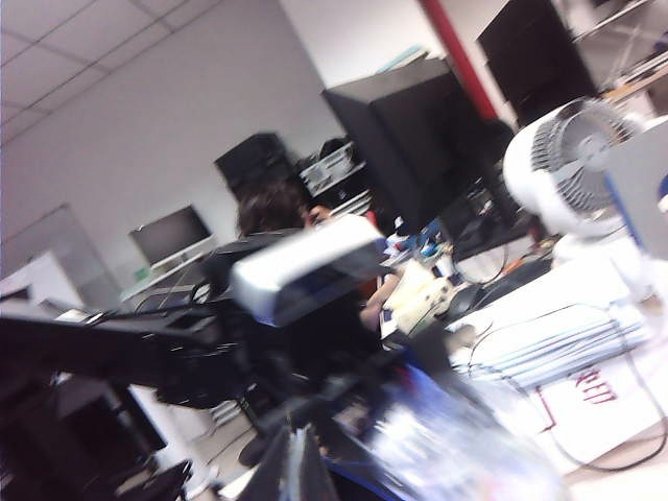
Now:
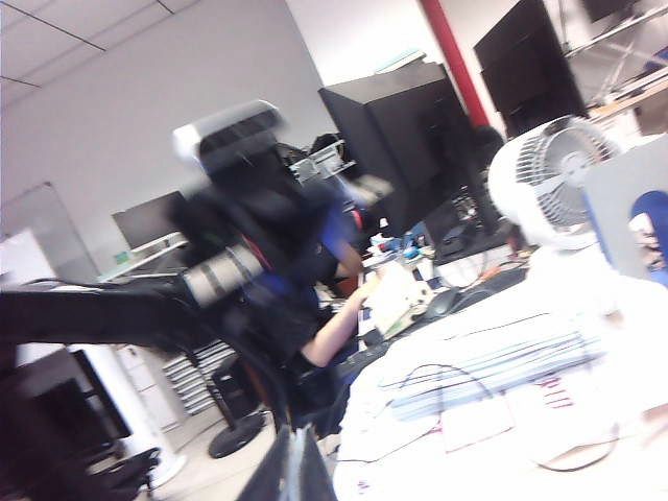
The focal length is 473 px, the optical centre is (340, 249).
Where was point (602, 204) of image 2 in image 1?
[628, 185]
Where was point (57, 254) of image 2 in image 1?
[79, 273]
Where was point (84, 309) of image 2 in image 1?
moved
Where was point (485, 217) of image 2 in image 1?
[503, 209]
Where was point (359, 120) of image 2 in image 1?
[366, 120]
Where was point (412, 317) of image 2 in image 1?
[435, 316]
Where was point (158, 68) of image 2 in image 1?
[163, 86]
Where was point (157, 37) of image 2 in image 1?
[160, 55]
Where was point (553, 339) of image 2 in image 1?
[588, 330]
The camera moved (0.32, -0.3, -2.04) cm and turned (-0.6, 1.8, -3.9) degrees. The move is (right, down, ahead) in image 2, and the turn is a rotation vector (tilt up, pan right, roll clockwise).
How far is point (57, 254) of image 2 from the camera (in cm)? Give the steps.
Same point in image 1: (79, 273)
Lens distortion: small
With the camera's turn undone = (79, 273) rotated by (0.6, -1.8, 3.9) degrees = (58, 250)
Disparity in y = 250 - 254 = -4 px, too small to triangulate
Depth ≈ 357.4 cm
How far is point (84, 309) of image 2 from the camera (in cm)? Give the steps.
Same point in image 1: it moved, so can't triangulate
Depth ≈ 44.0 cm
